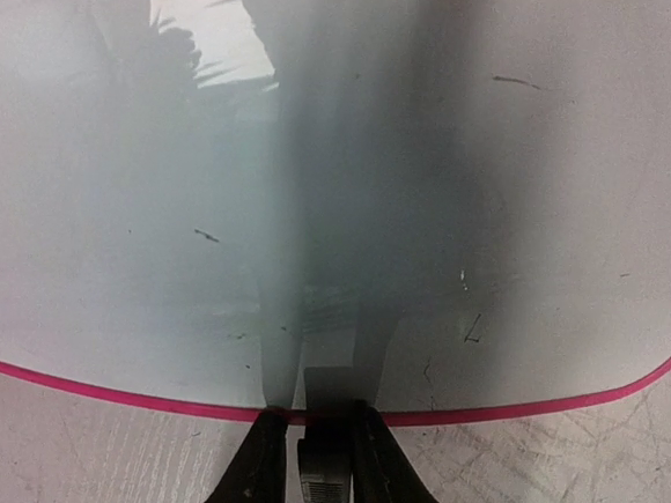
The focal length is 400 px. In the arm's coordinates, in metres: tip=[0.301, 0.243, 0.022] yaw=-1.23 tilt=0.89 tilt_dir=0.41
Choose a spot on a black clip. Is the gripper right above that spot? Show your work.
Black clip: pixel (330, 468)
Where the gripper would land: (324, 425)
Error right in the picture ≈ 0.001 m
Error up in the picture ≈ -0.012 m
Picture right, in the arm's axes = (cos(yaw), sin(yaw)) = (cos(-1.23), sin(-1.23)) = (0.334, -0.942)
Picture up, in the arm's axes = (-sin(yaw), cos(yaw)) = (0.942, 0.334)
Move = error right × picture right + error up × picture up = 0.001 × (0.334, -0.942) + (-0.012) × (0.942, 0.334) = (-0.011, -0.005) m
Target = tip + move = (0.301, 0.243) + (-0.011, -0.005) = (0.290, 0.238) m
Length of the move = √((-0.011)² + (-0.005)²) = 0.012 m
Lined up (within 0.02 m)? 0.012 < 0.02, so yes
